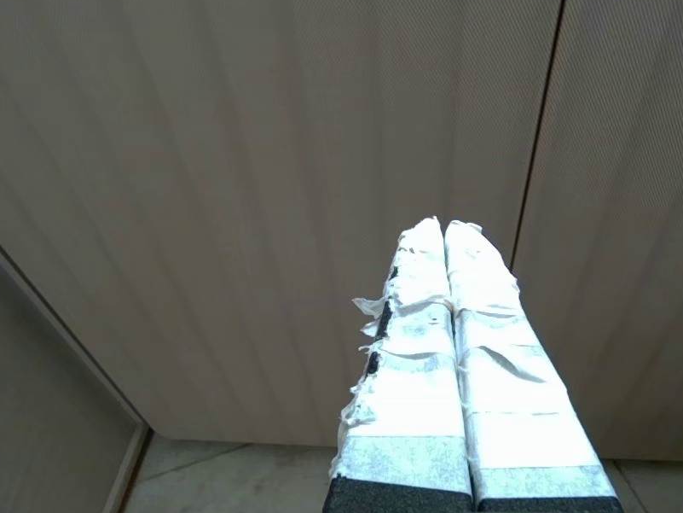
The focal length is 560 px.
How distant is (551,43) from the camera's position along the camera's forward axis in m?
0.310

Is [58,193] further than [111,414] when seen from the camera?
No

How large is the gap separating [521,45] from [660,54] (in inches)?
3.14

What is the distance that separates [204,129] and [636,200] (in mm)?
310

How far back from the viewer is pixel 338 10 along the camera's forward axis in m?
0.320

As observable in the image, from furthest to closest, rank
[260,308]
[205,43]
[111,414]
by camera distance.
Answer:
[111,414], [260,308], [205,43]

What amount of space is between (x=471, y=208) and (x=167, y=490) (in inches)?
24.61

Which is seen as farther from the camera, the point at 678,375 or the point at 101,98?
the point at 678,375

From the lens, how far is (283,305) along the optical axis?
0.538 m

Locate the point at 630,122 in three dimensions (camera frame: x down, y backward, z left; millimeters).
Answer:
(-85, -338, -184)

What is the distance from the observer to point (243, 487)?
2.591 feet

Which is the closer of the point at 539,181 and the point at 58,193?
the point at 539,181

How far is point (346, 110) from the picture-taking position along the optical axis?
0.367 metres

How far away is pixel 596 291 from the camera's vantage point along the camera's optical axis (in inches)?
17.91

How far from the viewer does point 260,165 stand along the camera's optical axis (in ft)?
1.361

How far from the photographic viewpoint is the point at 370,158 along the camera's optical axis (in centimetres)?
39.2

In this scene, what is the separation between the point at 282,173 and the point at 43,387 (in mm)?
431

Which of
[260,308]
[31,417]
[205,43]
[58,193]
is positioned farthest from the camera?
[31,417]

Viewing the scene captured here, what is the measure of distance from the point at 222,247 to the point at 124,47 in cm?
17.9

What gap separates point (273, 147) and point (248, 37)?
81 millimetres

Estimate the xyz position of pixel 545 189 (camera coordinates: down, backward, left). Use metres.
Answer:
(-0.048, -0.386, -0.146)

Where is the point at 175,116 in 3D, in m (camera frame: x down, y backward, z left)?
(-0.095, -0.396, 0.112)

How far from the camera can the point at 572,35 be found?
30.4 cm
